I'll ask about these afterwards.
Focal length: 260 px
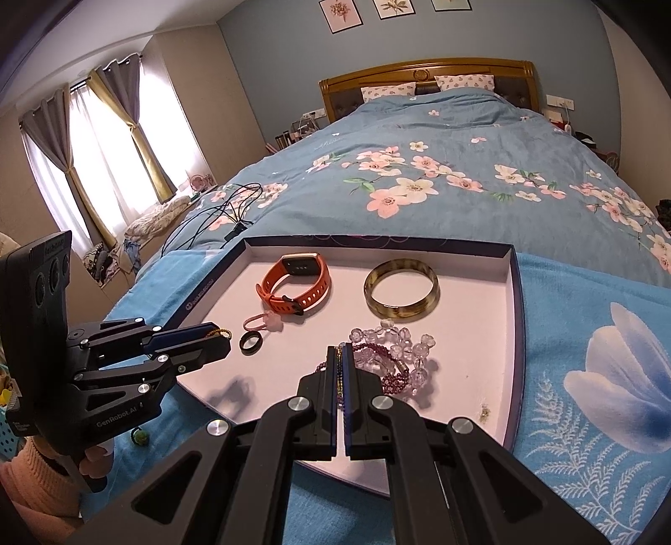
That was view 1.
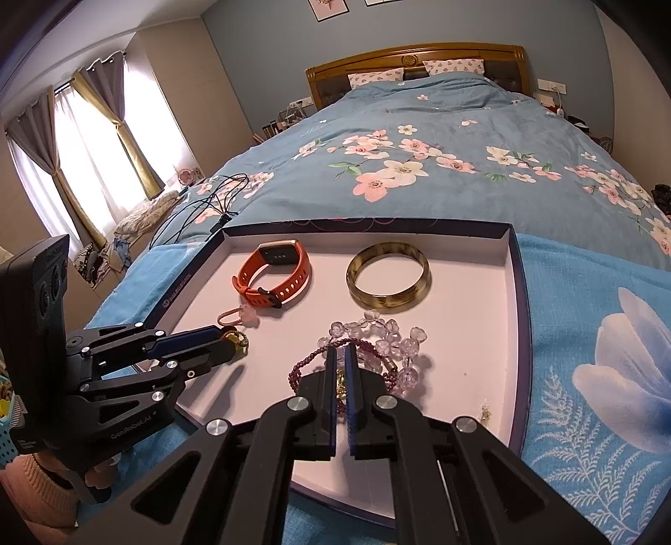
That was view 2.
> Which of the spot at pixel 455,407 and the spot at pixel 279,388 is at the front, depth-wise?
the spot at pixel 455,407
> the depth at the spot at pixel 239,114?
86.2 inches
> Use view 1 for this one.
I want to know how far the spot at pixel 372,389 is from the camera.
3.6 inches
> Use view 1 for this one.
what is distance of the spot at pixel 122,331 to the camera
5.7 inches
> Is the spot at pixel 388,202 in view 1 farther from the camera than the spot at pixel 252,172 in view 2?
no
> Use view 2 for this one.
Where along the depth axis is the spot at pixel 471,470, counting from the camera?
1.8 inches
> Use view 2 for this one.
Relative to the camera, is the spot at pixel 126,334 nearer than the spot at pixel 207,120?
yes
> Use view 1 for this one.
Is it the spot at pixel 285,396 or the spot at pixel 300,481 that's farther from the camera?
the spot at pixel 285,396
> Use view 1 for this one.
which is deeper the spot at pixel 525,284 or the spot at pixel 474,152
the spot at pixel 474,152
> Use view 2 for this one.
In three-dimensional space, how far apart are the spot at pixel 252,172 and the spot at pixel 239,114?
81.4 inches
